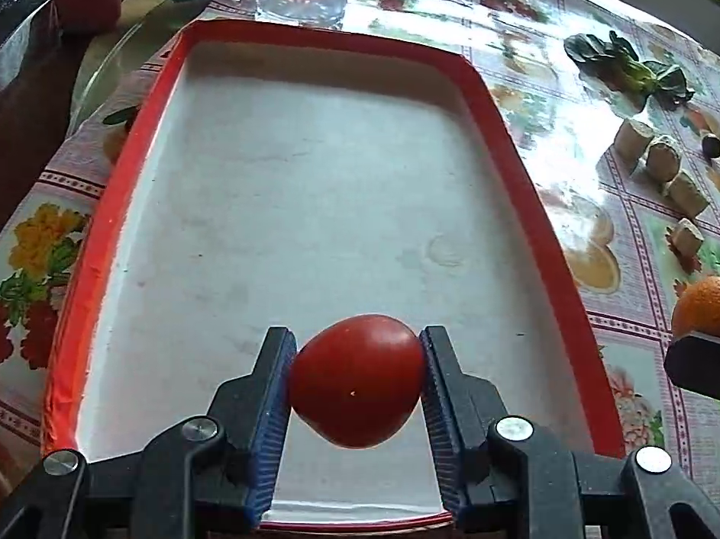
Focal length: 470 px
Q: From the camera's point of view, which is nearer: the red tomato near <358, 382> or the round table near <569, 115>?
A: The red tomato
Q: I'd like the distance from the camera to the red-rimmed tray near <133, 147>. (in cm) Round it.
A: Around 21 cm
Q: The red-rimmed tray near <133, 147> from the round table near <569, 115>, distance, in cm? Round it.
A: Around 34 cm
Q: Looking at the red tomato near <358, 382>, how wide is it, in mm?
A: Around 30 mm
